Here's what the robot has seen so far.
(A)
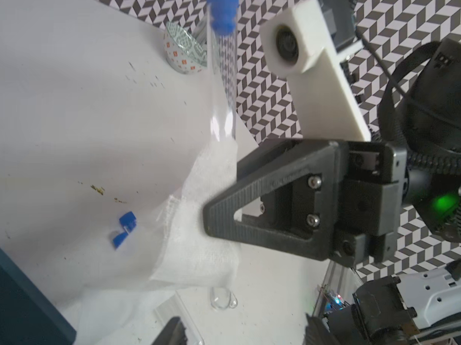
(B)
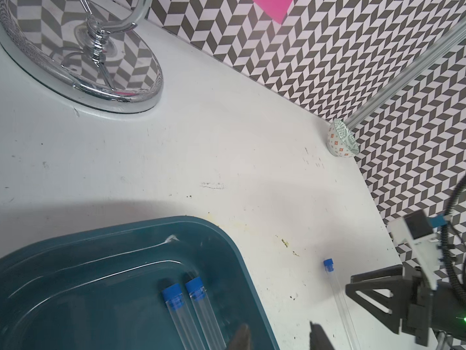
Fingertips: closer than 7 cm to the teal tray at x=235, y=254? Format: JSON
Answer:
{"estimate": false}
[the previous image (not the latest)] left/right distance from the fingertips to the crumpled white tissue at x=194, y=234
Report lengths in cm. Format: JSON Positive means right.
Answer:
{"right_cm": -1.8}
